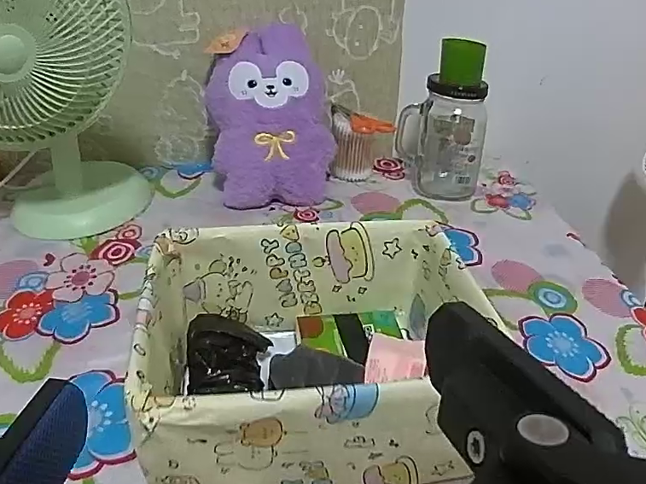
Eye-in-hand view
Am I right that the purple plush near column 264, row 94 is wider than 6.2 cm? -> yes
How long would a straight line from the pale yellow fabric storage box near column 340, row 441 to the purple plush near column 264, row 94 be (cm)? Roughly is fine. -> I'd say 42 cm.
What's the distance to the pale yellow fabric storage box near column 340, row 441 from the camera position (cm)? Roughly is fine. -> The depth is 24 cm.
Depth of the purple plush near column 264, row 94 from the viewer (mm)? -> About 564 mm.
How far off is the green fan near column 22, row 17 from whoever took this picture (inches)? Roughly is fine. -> It's about 14 in away.
